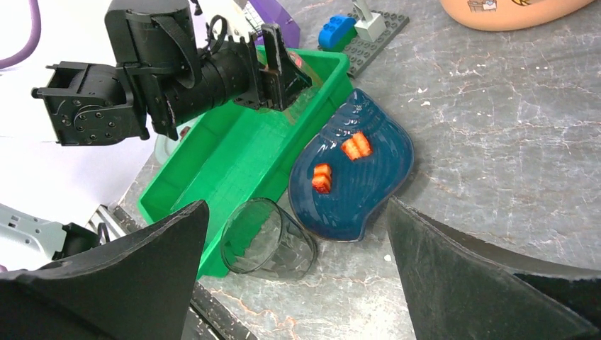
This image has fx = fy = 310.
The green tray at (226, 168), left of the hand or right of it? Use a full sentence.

In this image, the green tray at (226, 168) sits on the gripper's left.

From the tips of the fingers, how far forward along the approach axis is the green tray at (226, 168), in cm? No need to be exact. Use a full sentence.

Ignoring sideways offset, the green tray at (226, 168) is ahead of the fingertips along the approach axis by 27 cm.

